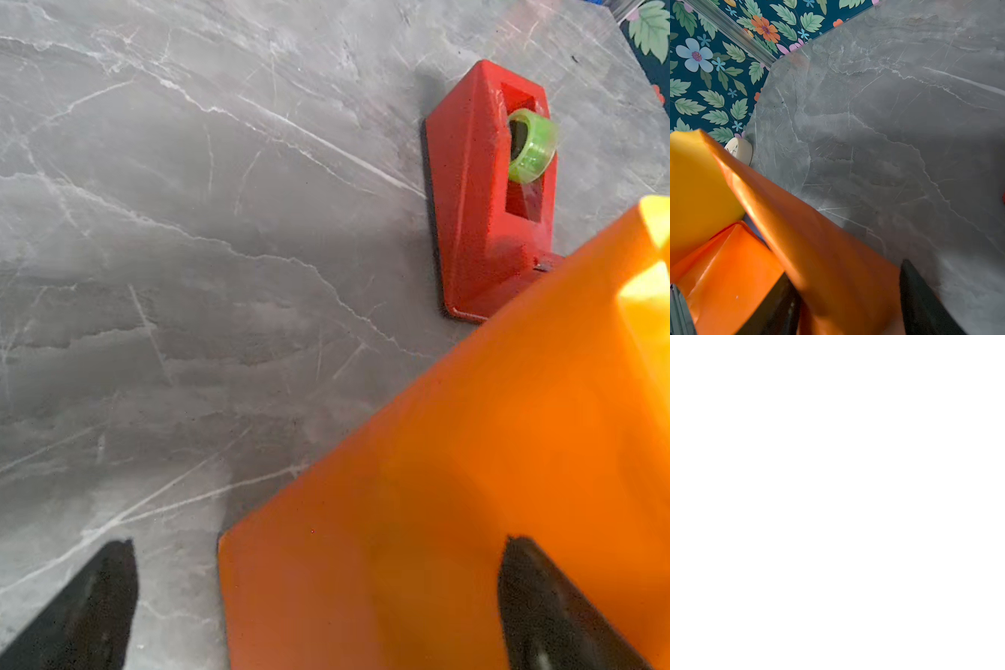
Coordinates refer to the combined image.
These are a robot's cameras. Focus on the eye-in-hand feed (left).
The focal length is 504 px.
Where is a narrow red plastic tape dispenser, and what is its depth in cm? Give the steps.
Position in the image: (478, 199)
Edges: (427, 195), (555, 185)
Apparent span = √((555 − 427)² + (195 − 185)²) = 128 px
Actual span ≈ 8.2 cm
Depth = focal length × actual span ÷ apparent span = 504 × 8.2 ÷ 128 = 32.3 cm
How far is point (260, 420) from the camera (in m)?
0.244
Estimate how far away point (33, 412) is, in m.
0.205
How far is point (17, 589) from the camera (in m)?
0.181
